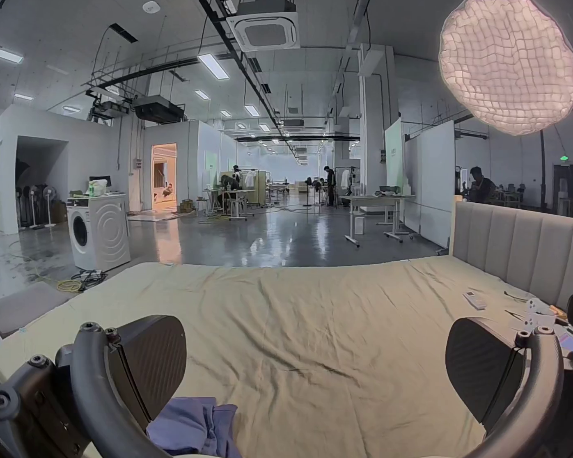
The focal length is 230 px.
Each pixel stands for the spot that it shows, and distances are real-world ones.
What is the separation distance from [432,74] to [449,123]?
596.5cm

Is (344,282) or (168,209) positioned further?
(168,209)

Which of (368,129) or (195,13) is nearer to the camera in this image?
(195,13)

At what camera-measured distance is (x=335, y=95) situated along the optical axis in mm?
7251

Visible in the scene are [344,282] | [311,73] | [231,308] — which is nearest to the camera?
[231,308]

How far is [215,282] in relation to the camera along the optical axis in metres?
1.090

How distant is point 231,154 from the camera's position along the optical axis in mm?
8106

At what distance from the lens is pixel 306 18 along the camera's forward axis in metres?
4.276

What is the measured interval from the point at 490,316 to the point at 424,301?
0.893ft

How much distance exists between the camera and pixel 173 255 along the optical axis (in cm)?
313.8

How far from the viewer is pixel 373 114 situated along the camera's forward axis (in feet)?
18.757

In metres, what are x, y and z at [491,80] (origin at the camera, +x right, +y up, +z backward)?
(1.080, 0.781, -0.734)

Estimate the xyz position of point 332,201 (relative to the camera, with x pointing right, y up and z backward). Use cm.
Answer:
(155.8, 92.7, -783.9)

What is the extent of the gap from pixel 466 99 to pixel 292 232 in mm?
3766

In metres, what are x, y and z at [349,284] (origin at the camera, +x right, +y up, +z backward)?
(0.286, -0.261, -1.035)

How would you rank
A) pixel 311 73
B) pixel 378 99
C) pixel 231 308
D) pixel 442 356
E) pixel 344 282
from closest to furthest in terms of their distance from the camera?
1. pixel 442 356
2. pixel 231 308
3. pixel 344 282
4. pixel 378 99
5. pixel 311 73

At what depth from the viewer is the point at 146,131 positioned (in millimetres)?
7007

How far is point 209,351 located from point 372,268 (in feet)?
3.045

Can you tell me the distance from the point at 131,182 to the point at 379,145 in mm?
7984

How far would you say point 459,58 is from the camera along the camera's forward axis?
0.802 m

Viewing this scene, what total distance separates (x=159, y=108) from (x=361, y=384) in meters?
7.836

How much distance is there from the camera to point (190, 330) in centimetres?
69.6

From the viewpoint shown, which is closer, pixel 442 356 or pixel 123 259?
pixel 442 356
